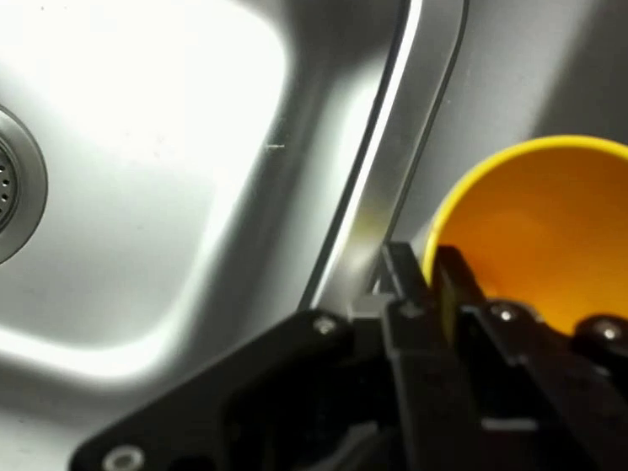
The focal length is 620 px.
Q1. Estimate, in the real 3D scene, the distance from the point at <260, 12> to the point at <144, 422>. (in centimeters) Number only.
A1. 36.5

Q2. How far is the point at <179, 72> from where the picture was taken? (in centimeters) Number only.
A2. 40.9

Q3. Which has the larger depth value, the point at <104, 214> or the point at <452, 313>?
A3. point at <104, 214>

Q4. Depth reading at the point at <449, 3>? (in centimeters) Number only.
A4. 30.7

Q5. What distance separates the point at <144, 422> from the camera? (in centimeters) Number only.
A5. 9.3

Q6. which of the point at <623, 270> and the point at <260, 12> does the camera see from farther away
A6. point at <260, 12>

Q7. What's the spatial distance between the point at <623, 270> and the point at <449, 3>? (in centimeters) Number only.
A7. 17.4

